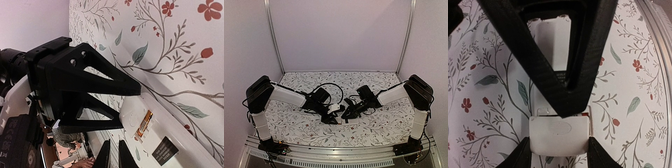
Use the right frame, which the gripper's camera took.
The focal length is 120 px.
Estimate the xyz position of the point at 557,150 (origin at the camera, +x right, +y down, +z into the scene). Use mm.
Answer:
(-1, 55, 86)

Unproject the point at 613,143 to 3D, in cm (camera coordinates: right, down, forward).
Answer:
(6.1, 6.8, 11.2)

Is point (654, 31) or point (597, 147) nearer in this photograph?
point (597, 147)

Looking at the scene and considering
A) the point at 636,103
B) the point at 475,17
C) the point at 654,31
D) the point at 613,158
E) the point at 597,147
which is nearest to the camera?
the point at 597,147

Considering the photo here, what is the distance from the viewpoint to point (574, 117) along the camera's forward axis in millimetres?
92

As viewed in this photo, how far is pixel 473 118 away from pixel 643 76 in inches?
8.83

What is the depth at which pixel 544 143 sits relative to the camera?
8.7 cm

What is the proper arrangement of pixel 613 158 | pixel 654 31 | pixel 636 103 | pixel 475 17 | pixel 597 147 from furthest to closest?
pixel 654 31, pixel 475 17, pixel 636 103, pixel 613 158, pixel 597 147

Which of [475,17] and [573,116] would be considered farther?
[475,17]

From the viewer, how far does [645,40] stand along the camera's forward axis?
0.523 ft

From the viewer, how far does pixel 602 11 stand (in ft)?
0.134

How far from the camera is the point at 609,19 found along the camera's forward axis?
0.141 ft

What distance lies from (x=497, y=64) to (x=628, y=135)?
176 mm

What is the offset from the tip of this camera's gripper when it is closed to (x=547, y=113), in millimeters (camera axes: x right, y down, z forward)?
(-10, -25, 10)

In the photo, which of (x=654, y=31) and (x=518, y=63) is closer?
(x=518, y=63)

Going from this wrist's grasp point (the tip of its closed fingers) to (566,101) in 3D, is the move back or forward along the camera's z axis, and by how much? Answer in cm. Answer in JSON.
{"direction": "back", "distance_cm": 3.7}

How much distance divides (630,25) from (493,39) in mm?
217

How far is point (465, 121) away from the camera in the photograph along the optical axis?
105mm

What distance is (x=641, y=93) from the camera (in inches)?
5.17

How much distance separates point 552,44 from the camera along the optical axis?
13.5 centimetres

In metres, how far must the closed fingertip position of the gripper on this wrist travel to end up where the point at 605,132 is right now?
0.056

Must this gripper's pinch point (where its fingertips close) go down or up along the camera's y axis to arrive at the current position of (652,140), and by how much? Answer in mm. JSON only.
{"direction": "down", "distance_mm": 26}

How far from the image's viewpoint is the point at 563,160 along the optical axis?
0.104 metres

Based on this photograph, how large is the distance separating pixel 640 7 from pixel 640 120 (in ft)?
0.804

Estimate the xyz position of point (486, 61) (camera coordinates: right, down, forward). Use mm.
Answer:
(-89, -25, 127)

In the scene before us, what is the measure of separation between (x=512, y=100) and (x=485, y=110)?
0.111 feet

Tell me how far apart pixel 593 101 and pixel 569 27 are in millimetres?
100
